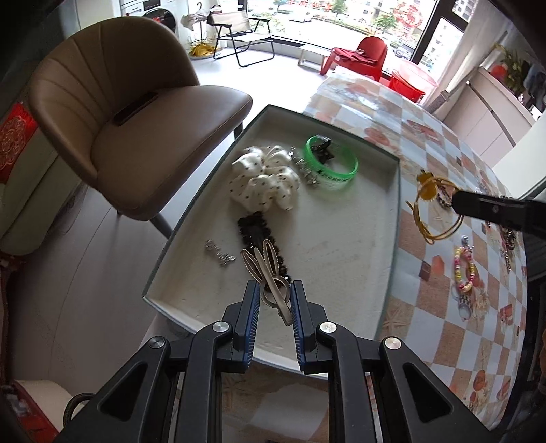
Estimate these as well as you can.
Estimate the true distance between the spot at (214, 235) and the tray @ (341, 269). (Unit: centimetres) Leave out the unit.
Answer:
14.0
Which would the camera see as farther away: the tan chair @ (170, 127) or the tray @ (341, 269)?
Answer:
tan chair
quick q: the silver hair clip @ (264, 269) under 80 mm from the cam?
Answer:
no
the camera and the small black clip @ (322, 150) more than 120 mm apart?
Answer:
yes
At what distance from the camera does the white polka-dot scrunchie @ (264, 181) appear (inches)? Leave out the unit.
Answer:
7.3
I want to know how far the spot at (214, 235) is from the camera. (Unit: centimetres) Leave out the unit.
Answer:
21.5
